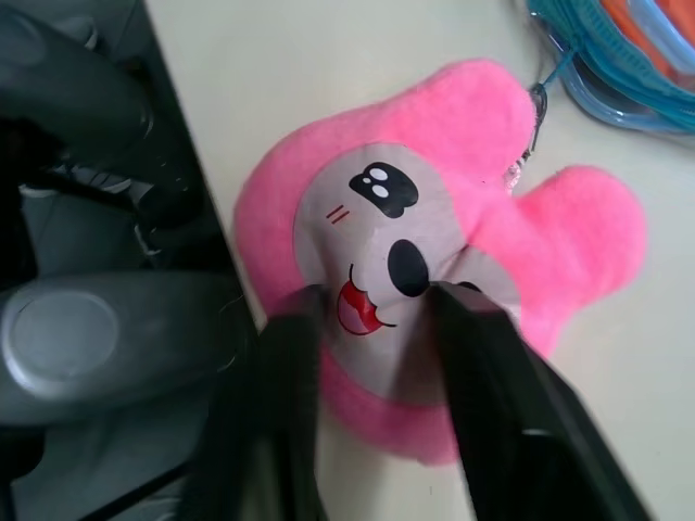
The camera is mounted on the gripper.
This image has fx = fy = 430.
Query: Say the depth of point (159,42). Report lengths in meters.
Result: It's 0.201 meters away.
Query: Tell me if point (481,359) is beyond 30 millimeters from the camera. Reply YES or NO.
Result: YES
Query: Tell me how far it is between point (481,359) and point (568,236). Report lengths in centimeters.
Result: The distance is about 5.8 centimeters.
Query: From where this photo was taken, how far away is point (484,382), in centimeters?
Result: It's about 6.7 centimeters away.
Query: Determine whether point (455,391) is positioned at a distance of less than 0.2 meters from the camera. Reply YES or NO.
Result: YES
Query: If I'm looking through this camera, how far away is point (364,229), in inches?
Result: Maybe 3.8 inches.
